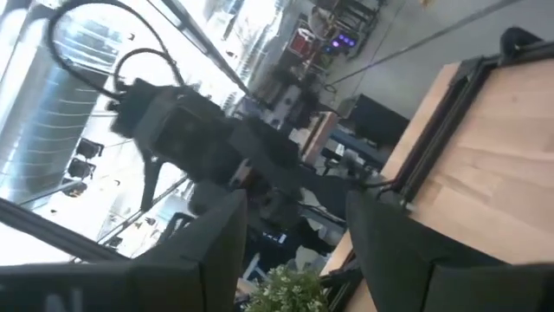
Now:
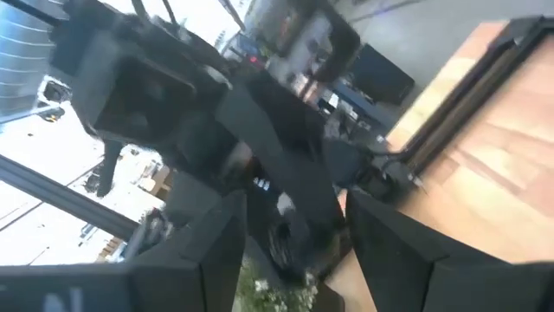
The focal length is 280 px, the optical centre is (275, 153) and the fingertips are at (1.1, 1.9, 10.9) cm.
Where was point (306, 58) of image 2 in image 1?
[285, 109]
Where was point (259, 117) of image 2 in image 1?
[256, 142]
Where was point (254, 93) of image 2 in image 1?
[251, 127]
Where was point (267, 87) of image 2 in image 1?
[258, 125]
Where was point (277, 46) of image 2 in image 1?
[267, 102]
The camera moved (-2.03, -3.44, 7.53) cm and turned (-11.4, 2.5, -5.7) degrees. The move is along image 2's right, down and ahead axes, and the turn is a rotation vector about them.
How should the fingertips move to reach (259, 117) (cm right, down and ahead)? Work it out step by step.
In image 1: (256, 142)
Lens distortion: small
Without the rotation = (256, 142) rotated by (11.4, -2.5, 5.7) degrees = (247, 82)
Shift in y = 82 - 117 = -35 px
Pixels from centre = 82 - 153 = -71 px
Depth = (focal length * move down - pixels from centre * move ahead) / shift = (280 * (-3.44) - (-71) * 7.53) / (-35) = (-963.2 - (-534.63)) / (-35) = -428.57 / (-35) = 12.2 cm
Right of the camera = (x - centre x) * depth / focal length = (259 - 275) * 12.2 / 280 = -0.7 cm
Down from the camera = (y - centre y) * depth / focal length = (117 - 153) * 12.2 / 280 = -1.6 cm
Offset = (right, down, depth) - fingertips = (-0.7, -1.6, 12.2) - (1.1, 1.9, 10.9) = (-1.8, -3.5, 1.3) cm
Between the fingers? no
